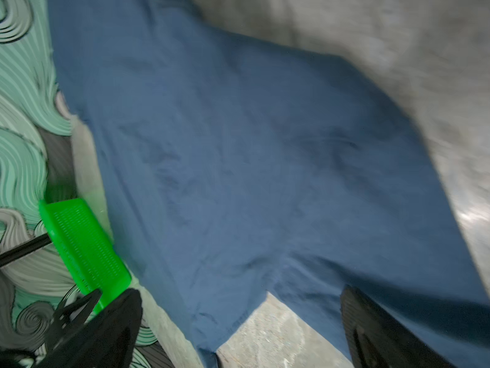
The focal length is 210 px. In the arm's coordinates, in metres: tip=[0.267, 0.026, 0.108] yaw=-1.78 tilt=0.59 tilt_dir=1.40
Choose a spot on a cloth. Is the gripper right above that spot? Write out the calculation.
Cloth: at (271, 180)
Spot straight below the gripper: (308, 195)
Gap right in the image ≈ -0.033 m
Gap up in the image ≈ 0.003 m
Image right, in the arm's axes = (cos(yaw), sin(yaw)) = (cos(-1.78), sin(-1.78)) = (-0.208, -0.978)
Image up, in the arm's axes = (-sin(yaw), cos(yaw)) = (0.978, -0.208)
Move = gap right * image right + gap up * image up = -0.033 * (-0.208, -0.978) + 0.003 * (0.978, -0.208) = (0.010, 0.032) m
New position = tip + move = (0.267, 0.026) + (0.010, 0.032) = (0.277, 0.058) m
Distance to move = sqrt(0.010^2 + 0.032^2) = 0.034 m
Lined up (within 0.02 m)? 0.034 >= 0.02, so no
